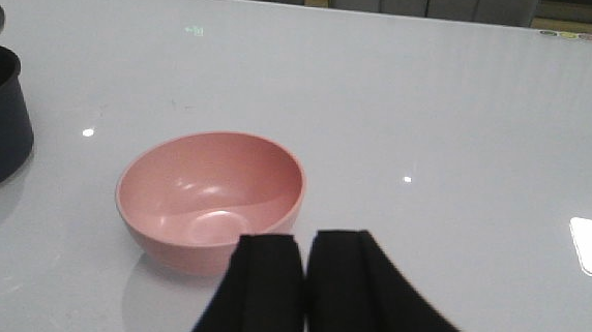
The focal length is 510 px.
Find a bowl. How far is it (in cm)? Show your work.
Location: (200, 190)
Opposite edges: (136, 241), (285, 150)
Apparent span = sqrt((285 - 136)^2 + (241 - 150)^2) = 175 px
True span: about 13.3 cm
Depth = focal length * true span / apparent span = 510 * 13.3 / 175 = 38.8 cm
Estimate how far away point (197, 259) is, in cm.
33.1
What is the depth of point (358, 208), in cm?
43.6
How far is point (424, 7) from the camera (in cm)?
125.5
